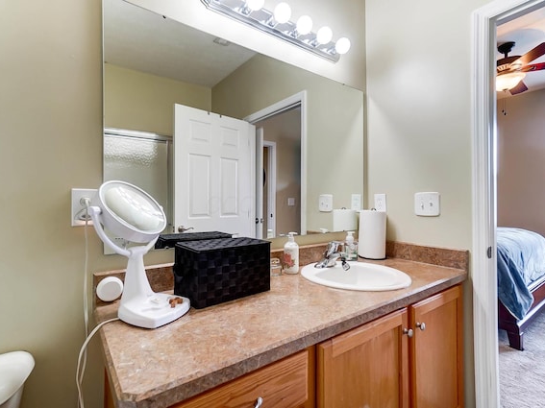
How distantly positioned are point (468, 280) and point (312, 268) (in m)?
0.69

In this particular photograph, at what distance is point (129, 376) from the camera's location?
1.67 feet

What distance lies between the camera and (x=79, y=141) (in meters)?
0.86

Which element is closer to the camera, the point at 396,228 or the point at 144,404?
the point at 144,404

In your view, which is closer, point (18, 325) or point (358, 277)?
point (18, 325)

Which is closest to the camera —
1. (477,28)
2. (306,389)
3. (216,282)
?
(306,389)

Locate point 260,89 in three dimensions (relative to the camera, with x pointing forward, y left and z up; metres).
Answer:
(1.33, 0.06, 0.53)

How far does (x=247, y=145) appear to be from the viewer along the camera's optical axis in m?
1.30

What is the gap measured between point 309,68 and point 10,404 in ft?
5.43

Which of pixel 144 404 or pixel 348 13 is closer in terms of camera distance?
pixel 144 404

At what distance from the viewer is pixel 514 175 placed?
396 cm

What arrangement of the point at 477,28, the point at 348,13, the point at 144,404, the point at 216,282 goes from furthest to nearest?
the point at 348,13, the point at 477,28, the point at 216,282, the point at 144,404

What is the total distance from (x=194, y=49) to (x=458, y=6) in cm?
122

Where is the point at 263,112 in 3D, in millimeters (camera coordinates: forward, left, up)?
(1379, 43, 441)

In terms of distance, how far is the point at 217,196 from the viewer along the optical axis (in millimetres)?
1191

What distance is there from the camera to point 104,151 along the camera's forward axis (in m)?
0.90

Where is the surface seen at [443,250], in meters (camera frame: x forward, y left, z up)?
(1.36, -0.80, -0.22)

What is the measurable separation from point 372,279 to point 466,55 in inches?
43.2

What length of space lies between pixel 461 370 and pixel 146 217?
57.2 inches

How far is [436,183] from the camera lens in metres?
1.40

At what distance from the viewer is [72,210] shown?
32.8 inches

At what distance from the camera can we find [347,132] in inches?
67.1

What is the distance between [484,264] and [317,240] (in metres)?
0.73
